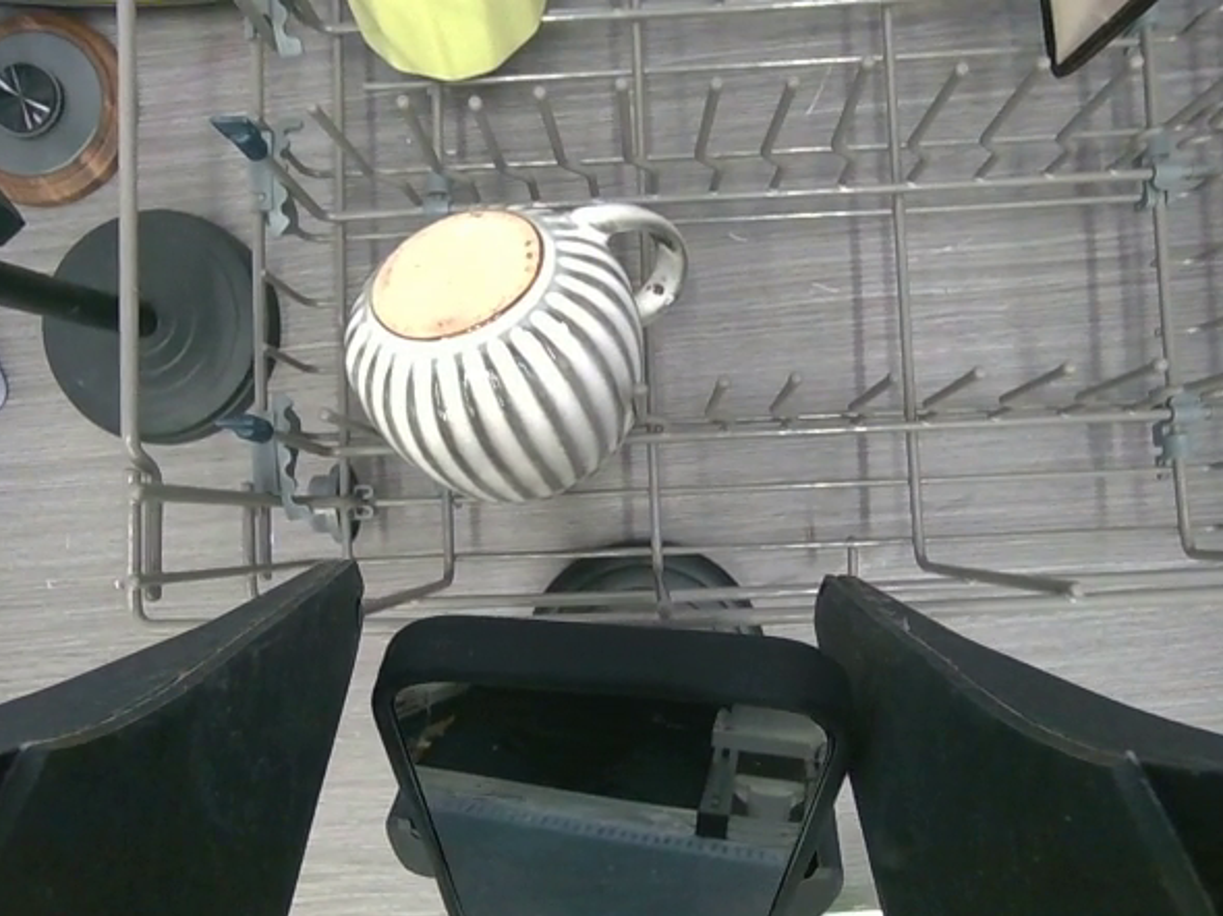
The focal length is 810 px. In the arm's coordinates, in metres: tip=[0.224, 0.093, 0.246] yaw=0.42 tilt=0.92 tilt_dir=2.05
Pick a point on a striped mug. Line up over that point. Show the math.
Striped mug: at (494, 353)
Where the gripper would land: (584, 594)
Error right in the picture ≈ -0.036 m
Error up in the picture ≈ 0.064 m
Picture right, in the arm's axes = (cos(yaw), sin(yaw)) = (cos(0.42), sin(0.42)) = (0.913, 0.408)
Picture up, in the arm's axes = (-sin(yaw), cos(yaw)) = (-0.408, 0.913)
Move = error right × picture right + error up × picture up = -0.036 × (0.913, 0.408) + 0.064 × (-0.408, 0.913) = (-0.059, 0.044) m
Goal = tip + move = (0.224, 0.093) + (-0.059, 0.044) = (0.165, 0.137) m
Length of the move = √((-0.059)² + 0.044²) = 0.074 m
Lined up before the move (within 0.02 m)? 0.074 ≥ 0.02, so no
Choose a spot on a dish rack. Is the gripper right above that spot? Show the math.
Dish rack: at (908, 374)
Where the gripper would land: (584, 594)
Error right in the picture ≈ 0.127 m
Error up in the picture ≈ 0.085 m
Picture right, in the arm's axes = (cos(yaw), sin(yaw)) = (cos(0.42), sin(0.42)) = (0.913, 0.408)
Picture up, in the arm's axes = (-sin(yaw), cos(yaw)) = (-0.408, 0.913)
Move = error right × picture right + error up × picture up = 0.127 × (0.913, 0.408) + 0.085 × (-0.408, 0.913) = (0.081, 0.129) m
Goal = tip + move = (0.224, 0.093) + (0.081, 0.129) = (0.305, 0.222) m
Length of the move = √(0.081² + 0.129²) = 0.152 m
Lined up (within 0.02 m)? 0.152 ≥ 0.02, so no
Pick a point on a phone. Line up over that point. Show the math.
Phone: at (608, 850)
Where the gripper would land: (584, 594)
Error right in the picture ≈ 0.006 m
Error up in the picture ≈ -0.044 m
Picture right, in the arm's axes = (cos(yaw), sin(yaw)) = (cos(0.42), sin(0.42)) = (0.913, 0.408)
Picture up, in the arm's axes = (-sin(yaw), cos(yaw)) = (-0.408, 0.913)
Move = error right × picture right + error up × picture up = 0.006 × (0.913, 0.408) + (-0.044) × (-0.408, 0.913) = (0.023, -0.038) m
Goal = tip + move = (0.224, 0.093) + (0.023, -0.038) = (0.247, 0.055) m
Length of the move = √(0.023² + (-0.038)²) = 0.044 m
Lined up before the move (within 0.02 m)? 0.044 ≥ 0.02, so no
